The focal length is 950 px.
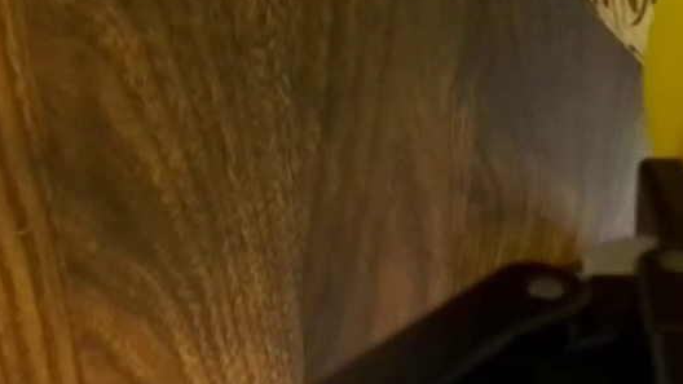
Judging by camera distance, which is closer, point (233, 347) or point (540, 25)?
point (540, 25)

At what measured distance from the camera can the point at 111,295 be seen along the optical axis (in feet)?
1.095

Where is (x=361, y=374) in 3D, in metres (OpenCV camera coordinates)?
(0.002, 0.020, 0.106)

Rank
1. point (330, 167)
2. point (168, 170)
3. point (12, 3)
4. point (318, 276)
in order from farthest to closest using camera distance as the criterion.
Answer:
point (318, 276)
point (330, 167)
point (168, 170)
point (12, 3)

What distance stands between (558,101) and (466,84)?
0.043 m

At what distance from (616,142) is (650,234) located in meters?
0.245

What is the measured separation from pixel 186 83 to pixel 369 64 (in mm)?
58

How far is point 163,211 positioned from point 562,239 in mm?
167

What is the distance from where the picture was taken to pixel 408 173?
1.141 ft

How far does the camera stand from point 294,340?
0.373 metres

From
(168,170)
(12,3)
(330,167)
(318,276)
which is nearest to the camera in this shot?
(12,3)

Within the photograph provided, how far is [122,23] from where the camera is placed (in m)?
0.283

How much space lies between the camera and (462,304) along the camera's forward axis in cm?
11.7

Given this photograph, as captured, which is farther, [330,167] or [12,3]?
[330,167]

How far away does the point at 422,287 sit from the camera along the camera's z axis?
15.09 inches

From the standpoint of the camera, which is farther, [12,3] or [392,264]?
[392,264]

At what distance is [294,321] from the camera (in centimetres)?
36.8

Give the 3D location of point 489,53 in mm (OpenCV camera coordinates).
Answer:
(52, -49, 330)

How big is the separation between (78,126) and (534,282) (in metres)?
0.207

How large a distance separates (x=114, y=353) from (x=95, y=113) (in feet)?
0.308

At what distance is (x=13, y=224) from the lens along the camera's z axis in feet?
1.010

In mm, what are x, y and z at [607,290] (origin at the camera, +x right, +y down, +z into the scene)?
(36, 14, 126)

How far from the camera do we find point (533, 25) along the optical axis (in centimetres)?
32.9
